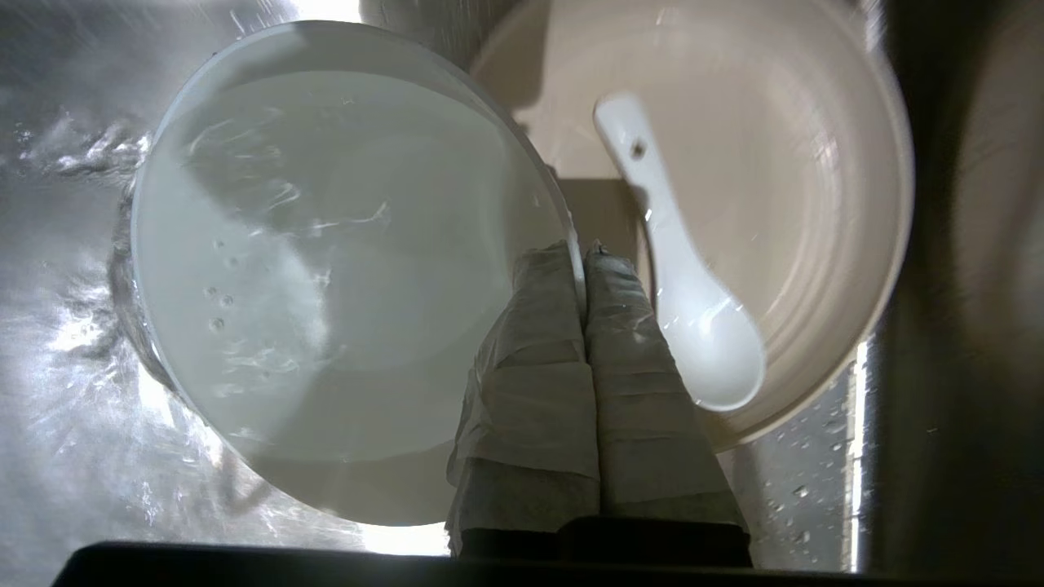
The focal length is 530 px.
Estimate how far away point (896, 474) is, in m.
0.259
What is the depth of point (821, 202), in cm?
23.6
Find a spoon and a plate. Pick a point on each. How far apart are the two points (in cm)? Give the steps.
Spoon: pixel (677, 277), depth ≈ 22.9 cm
Plate: pixel (807, 163), depth ≈ 23.3 cm
Offset across the image ≈ 7.9 cm
Depth offset = 23.3 - 22.9 = 0.4 cm
Straight-line distance = sqrt(offset across the image^2 + depth offset^2) = sqrt(7.9^2 + 0.4^2) = 7.9 cm
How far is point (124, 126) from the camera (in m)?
0.191
